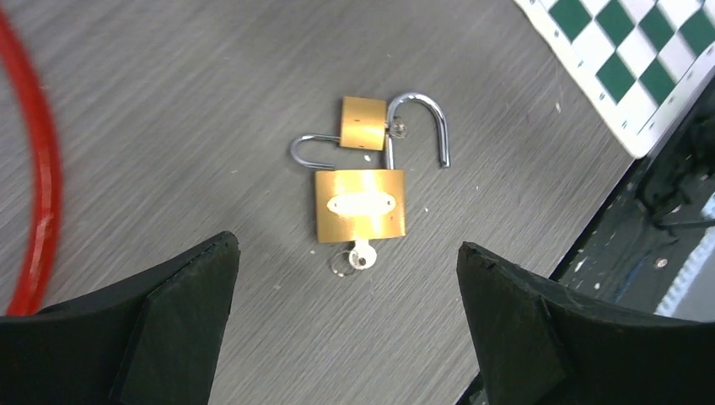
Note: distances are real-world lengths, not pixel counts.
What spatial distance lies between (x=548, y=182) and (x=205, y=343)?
0.308 metres

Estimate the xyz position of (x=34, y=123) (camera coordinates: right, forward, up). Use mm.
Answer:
(-191, 213, 47)

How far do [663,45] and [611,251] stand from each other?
0.699 feet

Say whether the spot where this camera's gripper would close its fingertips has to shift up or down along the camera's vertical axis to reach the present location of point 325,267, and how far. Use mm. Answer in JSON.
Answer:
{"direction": "down", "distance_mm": 29}

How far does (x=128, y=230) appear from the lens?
23.3 cm

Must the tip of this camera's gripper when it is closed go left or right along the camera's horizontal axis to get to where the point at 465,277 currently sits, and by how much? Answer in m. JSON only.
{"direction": "right", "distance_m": 0.044}

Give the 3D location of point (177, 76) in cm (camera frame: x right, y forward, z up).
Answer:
(-12.0, 24.2, 8.5)

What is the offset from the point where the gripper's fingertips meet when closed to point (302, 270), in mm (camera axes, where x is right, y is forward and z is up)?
(-37, 114, -30)

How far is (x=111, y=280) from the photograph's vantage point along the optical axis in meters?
0.231

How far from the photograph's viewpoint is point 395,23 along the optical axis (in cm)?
28.4

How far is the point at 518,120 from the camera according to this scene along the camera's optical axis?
0.314 meters

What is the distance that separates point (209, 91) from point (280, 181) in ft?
0.253

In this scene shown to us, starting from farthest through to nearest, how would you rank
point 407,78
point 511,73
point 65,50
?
point 511,73 → point 407,78 → point 65,50

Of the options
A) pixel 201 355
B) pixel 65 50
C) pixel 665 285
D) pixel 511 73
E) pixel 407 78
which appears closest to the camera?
pixel 201 355

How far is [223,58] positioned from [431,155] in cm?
16.9

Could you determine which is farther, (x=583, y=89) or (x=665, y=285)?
(x=665, y=285)

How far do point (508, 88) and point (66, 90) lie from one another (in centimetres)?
32.4

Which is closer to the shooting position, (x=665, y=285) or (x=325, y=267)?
(x=325, y=267)

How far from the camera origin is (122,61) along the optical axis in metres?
0.233

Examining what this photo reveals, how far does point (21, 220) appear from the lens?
8.58 inches

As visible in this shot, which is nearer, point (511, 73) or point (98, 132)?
point (98, 132)

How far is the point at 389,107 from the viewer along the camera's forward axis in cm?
27.9

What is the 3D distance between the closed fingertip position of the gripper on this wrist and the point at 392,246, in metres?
0.137

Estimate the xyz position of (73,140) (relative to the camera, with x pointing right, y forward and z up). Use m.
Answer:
(-0.177, 0.225, 0.039)

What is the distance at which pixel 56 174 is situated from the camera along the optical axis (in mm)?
219

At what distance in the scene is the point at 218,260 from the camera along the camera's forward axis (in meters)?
0.124

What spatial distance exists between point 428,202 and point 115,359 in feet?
0.807
